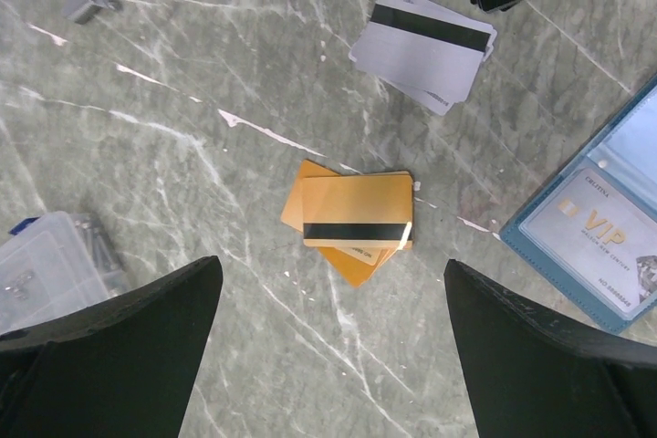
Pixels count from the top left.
> So in this frame, is the gripper off to the left or the right of the light card printed VIP?
Left.
> Right or left? Which way must the wallet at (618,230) be moved for it to appear horizontally centred in the photo?
Left.
> Is the gripper's fingertip position past the light card printed VIP after moving 3.3 centimeters forward?
Nope.
